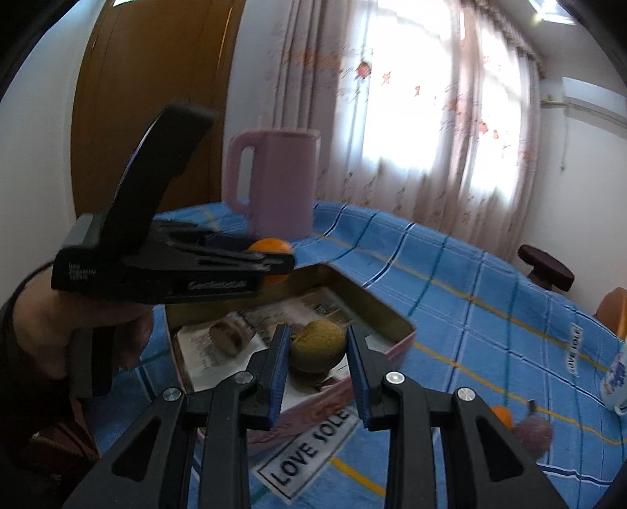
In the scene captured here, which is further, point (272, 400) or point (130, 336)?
point (130, 336)

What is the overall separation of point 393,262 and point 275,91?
2.800 feet

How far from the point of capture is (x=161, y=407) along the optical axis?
54 mm

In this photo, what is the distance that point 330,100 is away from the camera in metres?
0.871

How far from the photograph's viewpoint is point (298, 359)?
0.108 m

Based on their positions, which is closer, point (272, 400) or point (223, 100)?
point (272, 400)

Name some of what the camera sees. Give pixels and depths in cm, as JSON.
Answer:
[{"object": "brownish-green round fruit", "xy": [318, 345], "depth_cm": 10.8}]

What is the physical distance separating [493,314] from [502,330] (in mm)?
37

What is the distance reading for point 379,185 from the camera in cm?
120.6

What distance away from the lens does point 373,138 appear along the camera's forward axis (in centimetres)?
102.3

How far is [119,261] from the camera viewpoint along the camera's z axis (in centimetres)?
8.1

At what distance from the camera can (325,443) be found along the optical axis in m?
0.145

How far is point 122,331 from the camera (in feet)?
0.368

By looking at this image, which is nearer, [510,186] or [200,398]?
[200,398]

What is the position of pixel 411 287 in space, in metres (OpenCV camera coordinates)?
(0.147, 0.028, 0.353)

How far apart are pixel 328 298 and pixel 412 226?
0.252 meters

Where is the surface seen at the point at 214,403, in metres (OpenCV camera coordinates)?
(-0.031, 0.041, 0.061)

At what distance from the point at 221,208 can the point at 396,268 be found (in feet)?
1.320
